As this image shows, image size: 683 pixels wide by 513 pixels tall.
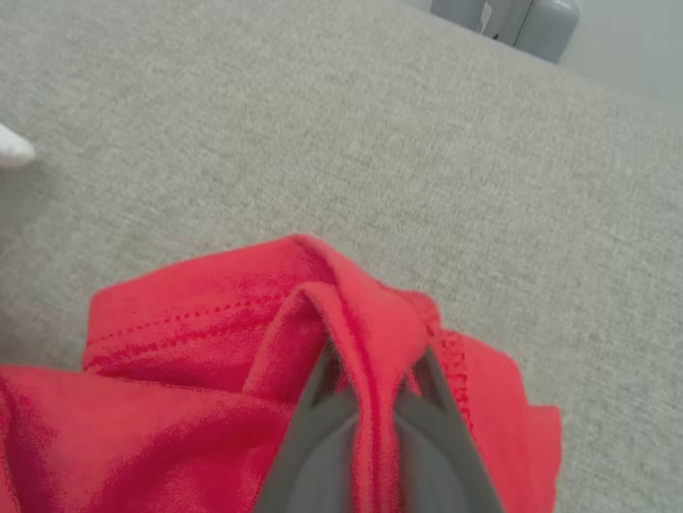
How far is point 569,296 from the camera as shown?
0.165 metres

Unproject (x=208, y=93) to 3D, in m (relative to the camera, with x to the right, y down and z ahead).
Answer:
(-0.045, -0.055, 0.192)

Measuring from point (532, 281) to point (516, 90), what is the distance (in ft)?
0.296

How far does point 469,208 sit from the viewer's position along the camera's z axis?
17.9 cm

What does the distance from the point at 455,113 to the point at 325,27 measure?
6.4 cm

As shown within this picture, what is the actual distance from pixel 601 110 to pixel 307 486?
0.678ft

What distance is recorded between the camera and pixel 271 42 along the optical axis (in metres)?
0.214

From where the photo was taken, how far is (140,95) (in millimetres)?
188

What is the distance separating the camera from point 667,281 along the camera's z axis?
0.567ft

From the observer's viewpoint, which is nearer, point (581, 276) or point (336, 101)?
point (581, 276)

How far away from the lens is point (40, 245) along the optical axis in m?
0.154

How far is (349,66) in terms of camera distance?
0.212 meters

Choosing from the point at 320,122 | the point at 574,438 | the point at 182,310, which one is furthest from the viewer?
the point at 320,122

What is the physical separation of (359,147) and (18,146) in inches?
3.98

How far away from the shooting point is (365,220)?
170 mm

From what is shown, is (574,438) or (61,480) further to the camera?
(574,438)

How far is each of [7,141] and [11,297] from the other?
4.3 cm

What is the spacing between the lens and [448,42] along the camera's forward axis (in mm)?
231

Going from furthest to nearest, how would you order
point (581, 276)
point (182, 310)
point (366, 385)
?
point (581, 276) → point (182, 310) → point (366, 385)

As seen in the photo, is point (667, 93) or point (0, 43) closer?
point (0, 43)

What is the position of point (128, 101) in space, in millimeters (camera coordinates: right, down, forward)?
(-70, -51, 186)

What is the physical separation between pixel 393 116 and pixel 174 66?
3.10 inches

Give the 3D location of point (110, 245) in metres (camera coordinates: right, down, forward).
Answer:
(-0.064, -0.003, 0.156)
